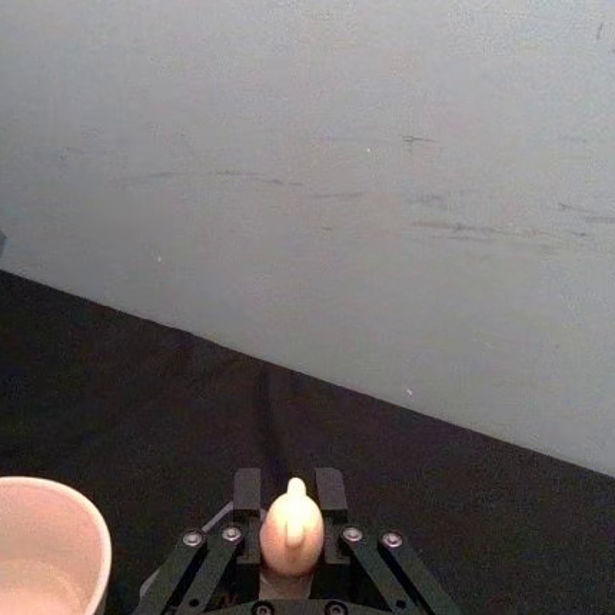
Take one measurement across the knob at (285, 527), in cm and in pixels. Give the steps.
Physical size ≈ 1.5 cm
Opposite edges: (262, 527), (323, 527)
Apparent size = 323 - 262 = 61 px
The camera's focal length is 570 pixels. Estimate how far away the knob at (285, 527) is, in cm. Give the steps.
Depth = focal length × physical size / apparent size = 570 × 1.5 / 61 = 14.0 cm
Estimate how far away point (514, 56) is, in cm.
34.8
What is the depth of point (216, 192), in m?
0.528
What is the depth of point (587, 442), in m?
0.405
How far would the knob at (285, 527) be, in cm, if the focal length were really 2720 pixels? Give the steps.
Depth = focal length × physical size / apparent size = 2720 × 1.5 / 61 = 66.9 cm
